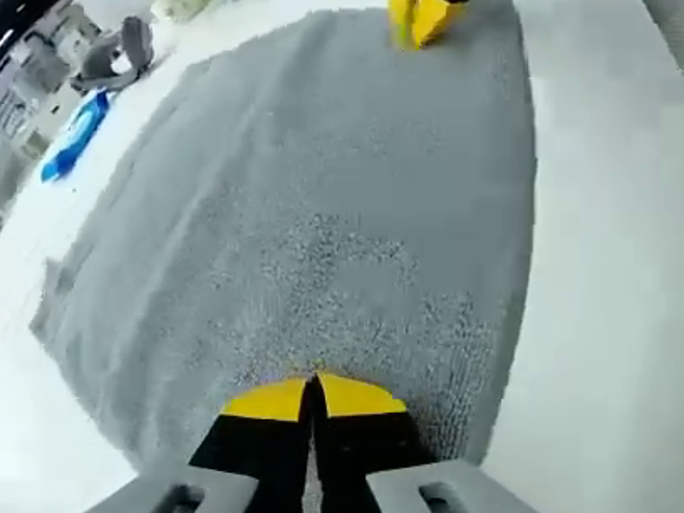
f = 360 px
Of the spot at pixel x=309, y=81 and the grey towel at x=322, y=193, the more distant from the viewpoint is the spot at pixel x=309, y=81.
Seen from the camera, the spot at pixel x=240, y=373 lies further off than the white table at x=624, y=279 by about 4.5 centimetres.
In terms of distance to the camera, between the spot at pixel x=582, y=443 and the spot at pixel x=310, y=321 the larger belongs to the spot at pixel x=310, y=321.
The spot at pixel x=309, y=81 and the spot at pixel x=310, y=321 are 16.4 centimetres apart.
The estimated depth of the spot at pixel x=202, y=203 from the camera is 20.4 centimetres.
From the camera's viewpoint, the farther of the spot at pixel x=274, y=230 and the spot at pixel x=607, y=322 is the spot at pixel x=274, y=230.
